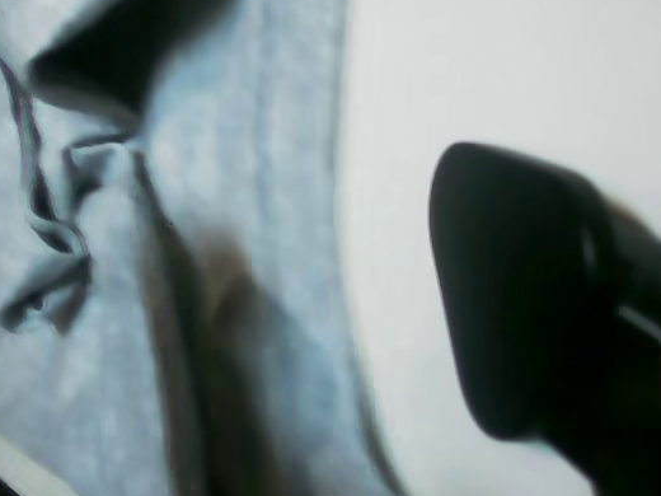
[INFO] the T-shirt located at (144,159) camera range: 0.19 m
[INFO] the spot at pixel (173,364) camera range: 0.16 m
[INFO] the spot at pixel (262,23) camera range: 0.15 m
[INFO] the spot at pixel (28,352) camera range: 0.24 m
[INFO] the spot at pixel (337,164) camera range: 0.14 m
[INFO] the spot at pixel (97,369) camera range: 0.20 m
